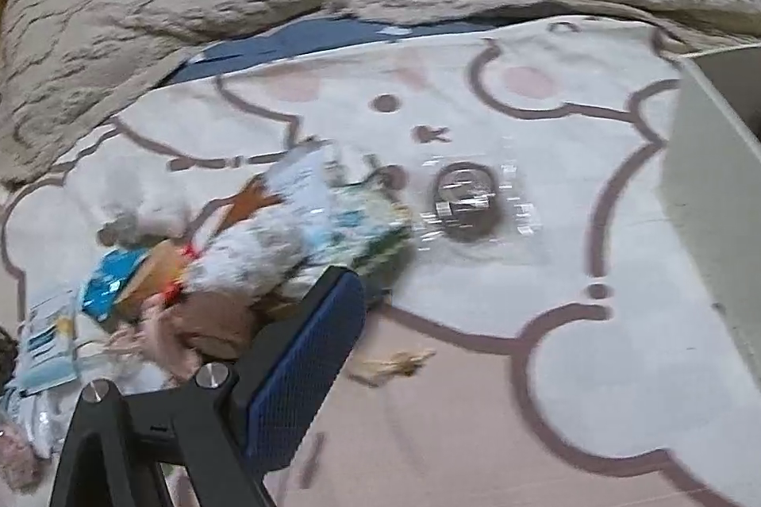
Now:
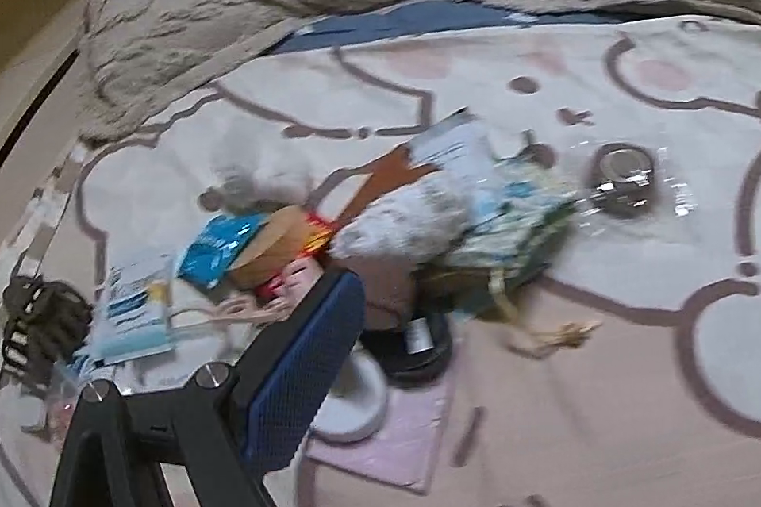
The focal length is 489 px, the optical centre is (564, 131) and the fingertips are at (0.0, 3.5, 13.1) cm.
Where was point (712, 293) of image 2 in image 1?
[553, 319]
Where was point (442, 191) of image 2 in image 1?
[266, 227]
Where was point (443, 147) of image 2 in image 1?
[294, 175]
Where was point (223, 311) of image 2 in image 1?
[114, 342]
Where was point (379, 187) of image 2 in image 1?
[234, 220]
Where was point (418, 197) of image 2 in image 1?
[248, 232]
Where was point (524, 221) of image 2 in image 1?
[348, 252]
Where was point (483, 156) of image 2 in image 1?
[324, 185]
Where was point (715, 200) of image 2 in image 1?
[568, 216]
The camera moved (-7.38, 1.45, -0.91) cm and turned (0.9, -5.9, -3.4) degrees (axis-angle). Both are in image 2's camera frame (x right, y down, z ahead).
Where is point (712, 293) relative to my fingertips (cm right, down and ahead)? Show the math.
In image 1: (553, 319)
Lens distortion: too large to triangulate
Depth by eye ≈ 27.2 cm
Right of the camera ≈ 8.9 cm
Down from the camera ≈ 9.7 cm
Offset = (right, down, depth) - fingertips = (8.9, 9.7, 27.2) - (0.0, 3.5, 13.1) = (8.9, 6.2, 14.1) cm
Between the fingers? no
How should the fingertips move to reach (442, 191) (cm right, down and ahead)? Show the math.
In image 1: (266, 227)
Lens distortion: too large to triangulate
Depth by eye ≈ 24.4 cm
Right of the camera ≈ -6.2 cm
Down from the camera ≈ 3.1 cm
Offset = (right, down, depth) - fingertips = (-6.2, 3.1, 24.4) - (0.0, 3.5, 13.1) = (-6.2, -0.4, 11.3) cm
Between the fingers? no
